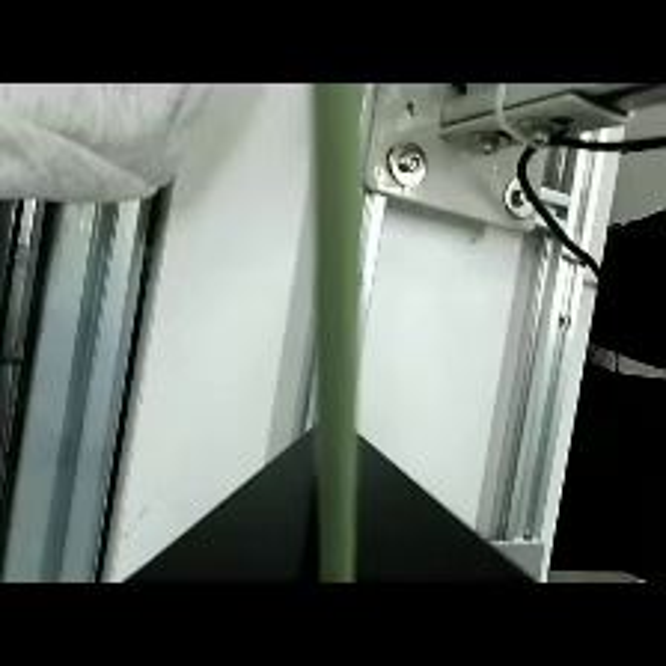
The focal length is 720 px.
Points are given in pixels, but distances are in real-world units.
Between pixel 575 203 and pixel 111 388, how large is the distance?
0.250 m

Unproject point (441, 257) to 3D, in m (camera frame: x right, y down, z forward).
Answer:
(0.062, -0.041, 0.338)

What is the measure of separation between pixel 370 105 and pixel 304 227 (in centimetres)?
5.8

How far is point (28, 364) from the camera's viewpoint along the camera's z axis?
26.9 centimetres

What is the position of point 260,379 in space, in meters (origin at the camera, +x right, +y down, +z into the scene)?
(-0.021, 0.015, 0.302)

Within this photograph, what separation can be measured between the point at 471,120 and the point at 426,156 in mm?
24

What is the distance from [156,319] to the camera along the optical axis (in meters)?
0.280

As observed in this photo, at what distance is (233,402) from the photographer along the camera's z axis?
0.977ft

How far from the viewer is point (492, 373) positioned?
0.362 m

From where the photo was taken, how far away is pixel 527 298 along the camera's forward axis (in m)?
0.368

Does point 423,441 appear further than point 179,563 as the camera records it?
Yes

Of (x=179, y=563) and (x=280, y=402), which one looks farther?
(x=280, y=402)

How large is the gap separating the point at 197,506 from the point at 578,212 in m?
0.242

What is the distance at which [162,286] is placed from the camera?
0.279m

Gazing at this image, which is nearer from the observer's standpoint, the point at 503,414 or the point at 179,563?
the point at 179,563

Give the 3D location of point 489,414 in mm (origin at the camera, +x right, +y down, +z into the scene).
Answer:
(91, 36, 365)

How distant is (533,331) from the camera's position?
0.371 meters

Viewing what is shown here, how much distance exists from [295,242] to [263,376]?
5.8 centimetres

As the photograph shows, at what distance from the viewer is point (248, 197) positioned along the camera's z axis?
29.0cm

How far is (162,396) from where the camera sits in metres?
0.284

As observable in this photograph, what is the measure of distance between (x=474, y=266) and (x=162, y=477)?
0.583 feet
